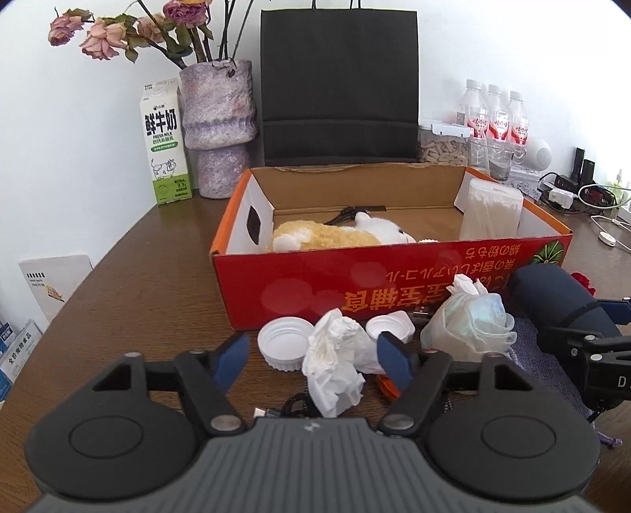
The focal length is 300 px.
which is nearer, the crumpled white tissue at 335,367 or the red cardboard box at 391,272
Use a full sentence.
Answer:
Between the crumpled white tissue at 335,367 and the red cardboard box at 391,272, the lens is nearest to the crumpled white tissue.
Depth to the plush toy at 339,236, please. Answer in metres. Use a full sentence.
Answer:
The distance between the camera and the plush toy at 339,236 comes out to 0.229 metres.
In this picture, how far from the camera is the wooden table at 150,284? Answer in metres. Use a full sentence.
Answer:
Relative to the camera, the wooden table at 150,284 sits at a depth of 0.284 metres.
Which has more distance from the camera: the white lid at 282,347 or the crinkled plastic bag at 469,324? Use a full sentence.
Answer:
Between the crinkled plastic bag at 469,324 and the white lid at 282,347, the greater distance from the camera belongs to the white lid.
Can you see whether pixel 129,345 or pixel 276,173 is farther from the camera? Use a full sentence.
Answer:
Seen from the camera, of pixel 129,345 and pixel 276,173 the further one is pixel 276,173.
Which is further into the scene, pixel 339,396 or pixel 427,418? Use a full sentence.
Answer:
Between pixel 339,396 and pixel 427,418, the object deeper in the scene is pixel 339,396.
